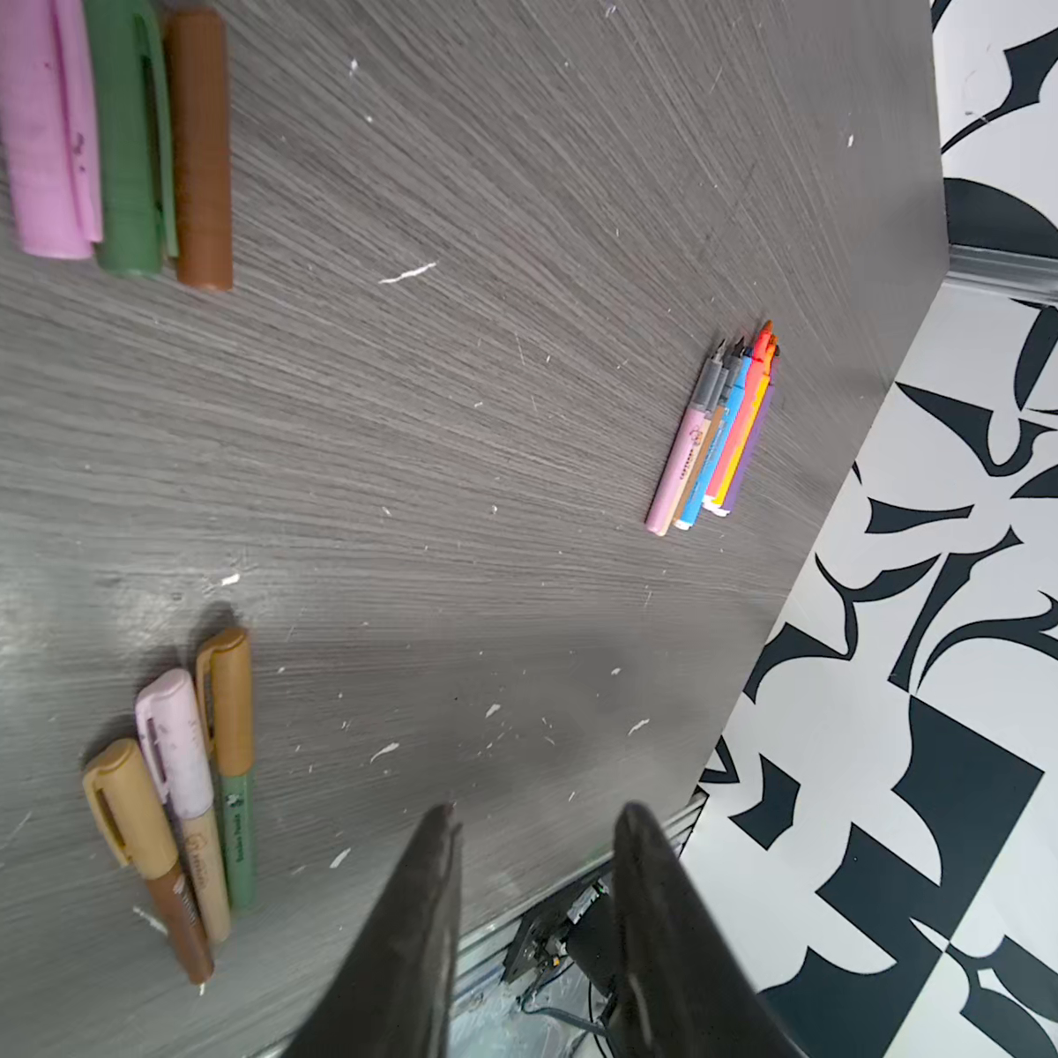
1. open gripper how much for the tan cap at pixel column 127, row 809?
2.2 centimeters or so.
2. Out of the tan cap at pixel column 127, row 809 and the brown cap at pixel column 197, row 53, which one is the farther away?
I'd go with the tan cap.
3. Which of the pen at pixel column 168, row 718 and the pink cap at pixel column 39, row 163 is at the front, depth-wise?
It looks like the pink cap is nearer.
